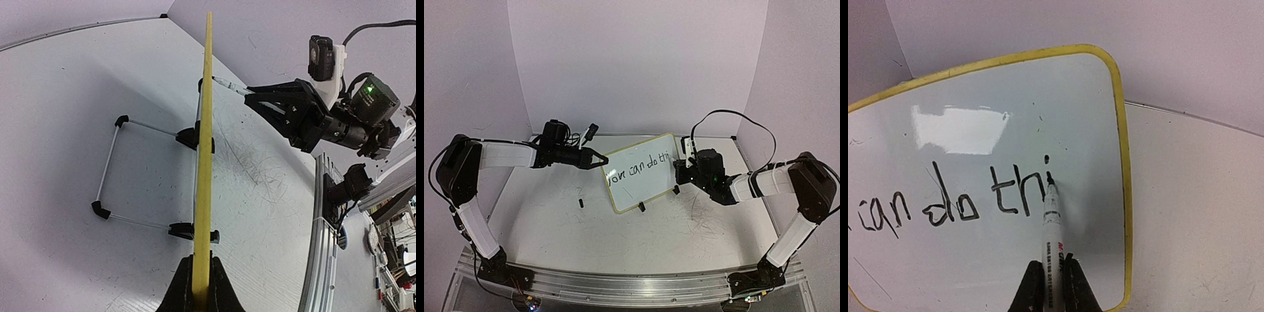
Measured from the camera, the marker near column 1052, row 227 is 10.2 cm away.
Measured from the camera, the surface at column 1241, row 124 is 37.8 cm away.
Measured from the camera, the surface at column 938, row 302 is 15.2 cm away.
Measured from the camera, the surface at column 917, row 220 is 13.2 cm away.
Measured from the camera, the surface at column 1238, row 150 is 31.9 cm away.
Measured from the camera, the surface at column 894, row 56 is 60.4 cm away.
